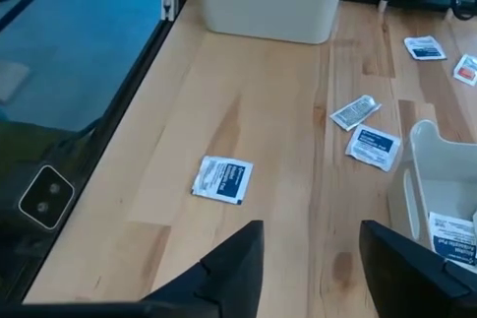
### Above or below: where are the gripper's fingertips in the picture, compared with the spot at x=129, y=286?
above

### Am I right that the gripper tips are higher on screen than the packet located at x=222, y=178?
no

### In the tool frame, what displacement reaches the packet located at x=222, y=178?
left 7.4 cm / down 5.7 cm / forward 19.9 cm

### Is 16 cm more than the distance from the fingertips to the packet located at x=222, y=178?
no

